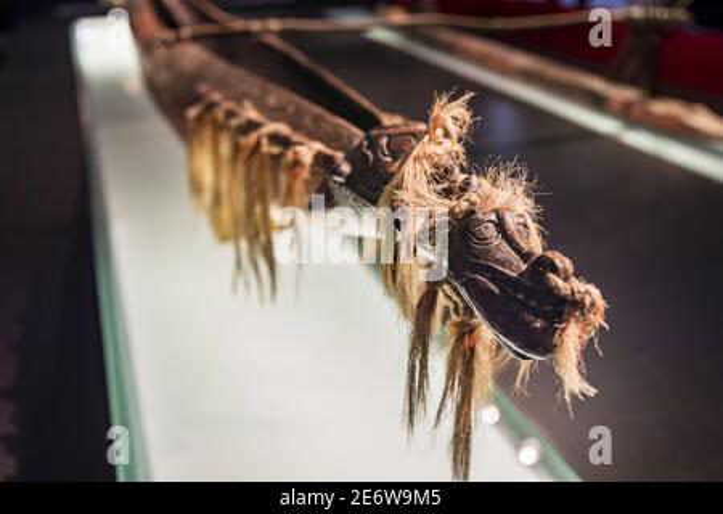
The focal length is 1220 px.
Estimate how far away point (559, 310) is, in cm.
75.3
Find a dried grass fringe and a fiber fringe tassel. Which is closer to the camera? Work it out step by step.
Dried grass fringe: pixel (444, 302), depth ≈ 83.2 cm
Fiber fringe tassel: pixel (246, 182), depth ≈ 112.3 cm
Depths: 83.2 < 112.3
Closer to the camera: dried grass fringe
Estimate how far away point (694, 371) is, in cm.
103.5
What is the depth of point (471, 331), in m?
0.841
